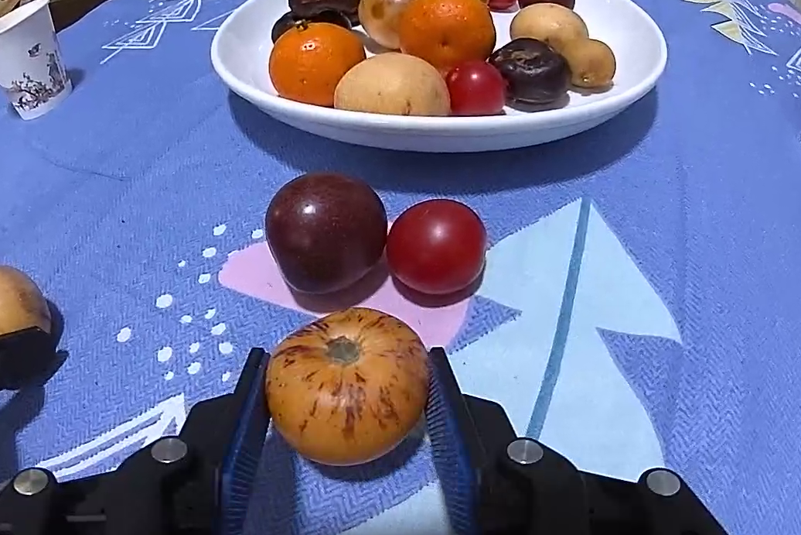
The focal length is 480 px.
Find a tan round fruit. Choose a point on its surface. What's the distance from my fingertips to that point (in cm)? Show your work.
Where the fingertips would meet: at (353, 372), depth: about 12.9 cm
Tan round fruit: at (386, 84), depth: about 17.5 cm
Ahead = object depth - fingertip depth = 17.5 - 12.9 = 4.6 cm
Right of the fingertips: about 1.3 cm
Down from the fingertips: about -9.6 cm
Total distance = sqrt(ahead^2 + right^2 + down^2) = sqrt(4.6^2 + 1.3^2 + (-9.6)^2) = 10.7 cm
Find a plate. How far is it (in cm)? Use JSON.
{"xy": [615, 18], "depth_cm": 23.9}
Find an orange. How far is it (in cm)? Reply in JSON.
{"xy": [447, 29], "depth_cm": 20.3}
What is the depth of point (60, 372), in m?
0.153
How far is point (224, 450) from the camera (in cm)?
7.8
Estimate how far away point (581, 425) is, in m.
0.118
